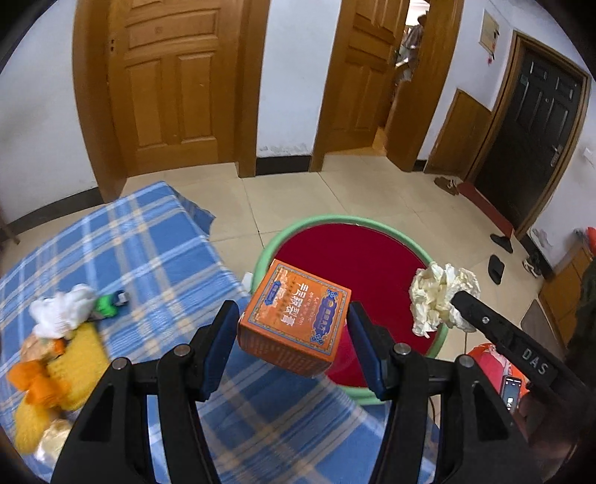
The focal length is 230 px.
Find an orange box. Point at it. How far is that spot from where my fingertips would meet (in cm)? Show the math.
Where the fingertips would meet: pixel (295, 306), depth ≈ 13.1 cm
Orange box: pixel (294, 317), depth ≈ 10.0 cm
Ahead = object depth - fingertip depth = 10.0 - 13.1 = -3.1 cm
Right of the fingertips ≈ 0.0 cm
Down from the fingertips ≈ -0.3 cm
Total distance = √(ahead² + right² + down²) = √((-3.1)² + 0.0² + (-0.3)²) = 3.1 cm
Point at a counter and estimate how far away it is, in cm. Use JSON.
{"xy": [148, 242], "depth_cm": 22.8}
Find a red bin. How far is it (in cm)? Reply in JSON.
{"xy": [357, 256], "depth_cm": 36.3}
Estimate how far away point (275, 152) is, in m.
1.26
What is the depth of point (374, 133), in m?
1.85
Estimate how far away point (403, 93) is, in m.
1.50
